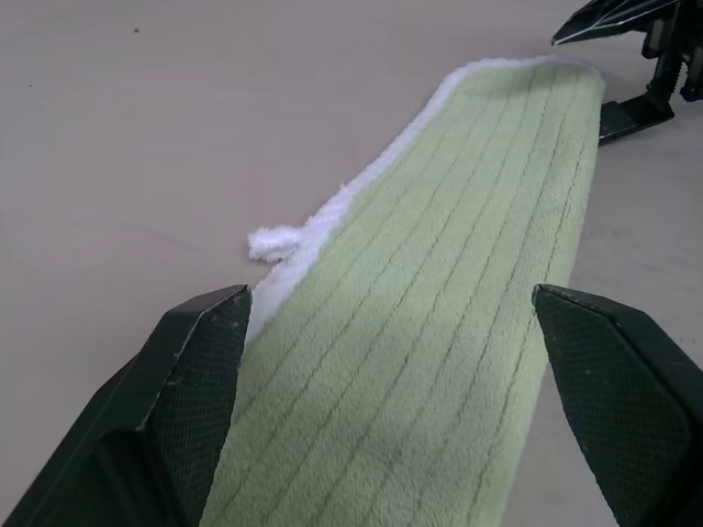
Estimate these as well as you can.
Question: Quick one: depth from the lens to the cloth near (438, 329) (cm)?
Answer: about 16 cm

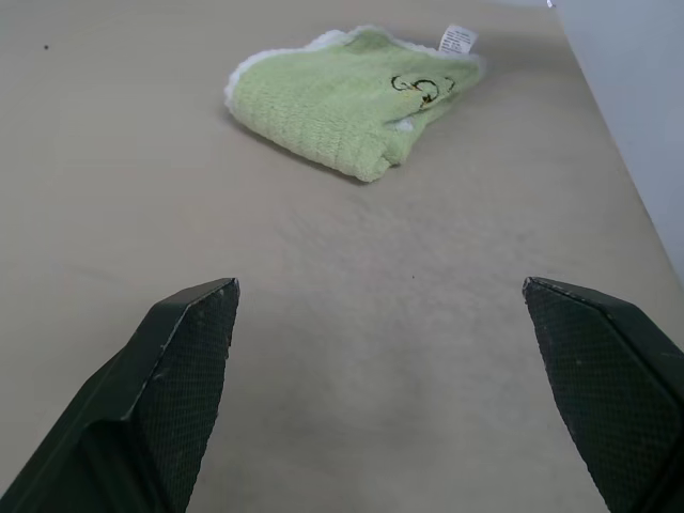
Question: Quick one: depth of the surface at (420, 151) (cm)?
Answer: about 28 cm

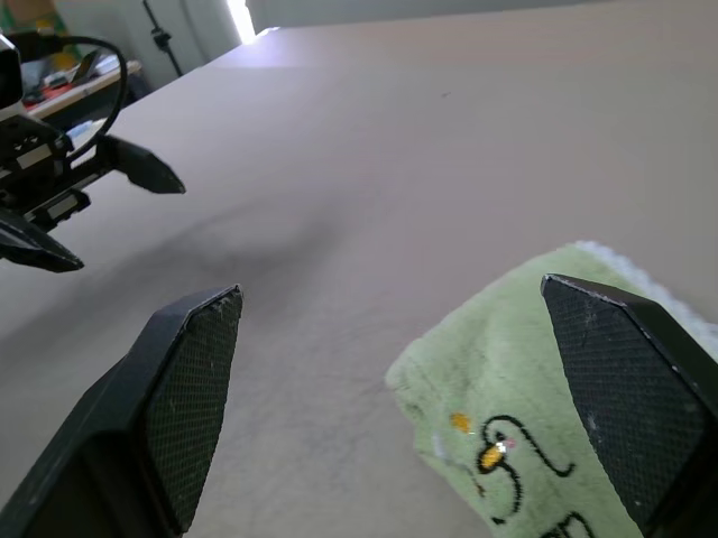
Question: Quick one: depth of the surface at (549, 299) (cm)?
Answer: about 10 cm

